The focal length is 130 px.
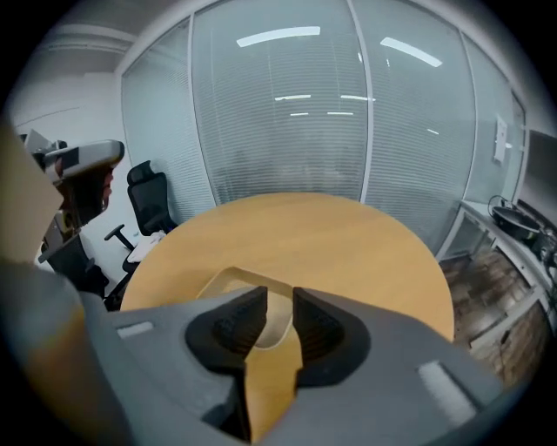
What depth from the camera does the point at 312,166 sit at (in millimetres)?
755

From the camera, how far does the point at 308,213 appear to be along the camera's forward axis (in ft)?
1.772

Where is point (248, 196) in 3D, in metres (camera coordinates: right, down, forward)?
(-0.228, -0.186, 0.940)

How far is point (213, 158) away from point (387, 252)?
3.504 feet

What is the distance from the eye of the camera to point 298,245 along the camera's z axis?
0.377 m

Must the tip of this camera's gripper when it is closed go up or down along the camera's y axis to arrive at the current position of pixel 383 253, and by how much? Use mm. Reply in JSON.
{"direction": "down", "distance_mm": 34}

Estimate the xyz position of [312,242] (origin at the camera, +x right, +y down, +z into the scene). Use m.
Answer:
(0.096, 0.062, 0.380)

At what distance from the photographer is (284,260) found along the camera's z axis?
33.0cm

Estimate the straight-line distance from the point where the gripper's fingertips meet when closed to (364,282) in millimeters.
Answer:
250

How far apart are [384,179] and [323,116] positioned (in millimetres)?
536

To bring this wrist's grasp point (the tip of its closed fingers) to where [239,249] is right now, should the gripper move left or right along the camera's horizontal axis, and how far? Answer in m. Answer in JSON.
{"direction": "left", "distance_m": 0.113}

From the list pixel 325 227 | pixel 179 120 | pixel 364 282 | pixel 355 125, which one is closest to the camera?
pixel 364 282

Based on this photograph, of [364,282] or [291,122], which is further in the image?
[291,122]

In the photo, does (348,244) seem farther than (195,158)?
No

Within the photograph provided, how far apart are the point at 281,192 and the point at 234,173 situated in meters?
0.353

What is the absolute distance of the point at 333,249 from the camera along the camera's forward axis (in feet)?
1.132

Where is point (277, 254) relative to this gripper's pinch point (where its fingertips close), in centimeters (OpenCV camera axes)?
(0.1, 3.7, 24.4)

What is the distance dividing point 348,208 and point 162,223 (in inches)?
49.22

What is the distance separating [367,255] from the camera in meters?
0.308

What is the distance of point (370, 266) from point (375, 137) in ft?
2.443

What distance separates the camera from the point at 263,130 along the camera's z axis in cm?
68.5

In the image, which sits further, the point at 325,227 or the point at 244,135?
the point at 244,135

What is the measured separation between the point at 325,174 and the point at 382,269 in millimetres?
648

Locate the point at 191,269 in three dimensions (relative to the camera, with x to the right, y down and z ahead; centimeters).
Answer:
(-24.5, 13.4, 31.6)

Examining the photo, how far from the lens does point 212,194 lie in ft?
3.119

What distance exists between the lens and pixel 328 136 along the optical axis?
0.644 meters

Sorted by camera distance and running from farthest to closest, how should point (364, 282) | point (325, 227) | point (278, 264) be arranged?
point (325, 227), point (278, 264), point (364, 282)
